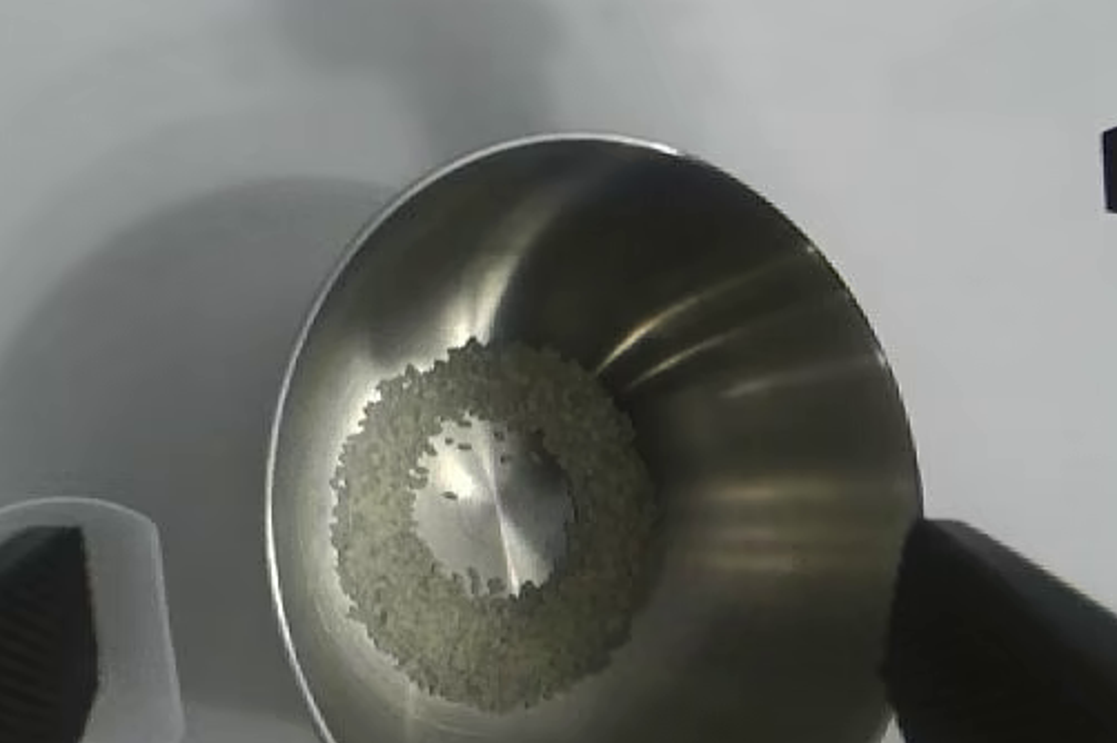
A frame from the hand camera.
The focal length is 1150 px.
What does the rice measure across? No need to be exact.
116 millimetres
